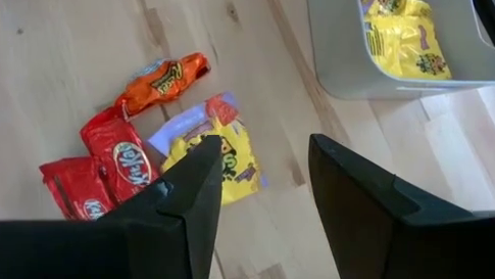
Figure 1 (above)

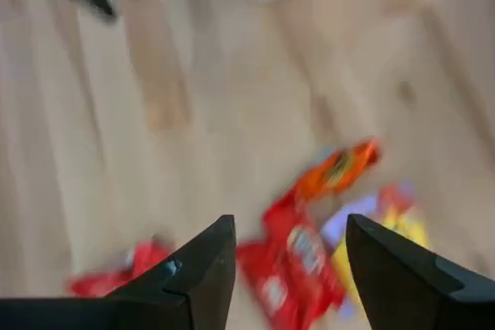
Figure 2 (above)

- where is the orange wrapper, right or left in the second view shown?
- right
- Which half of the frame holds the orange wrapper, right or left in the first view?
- left
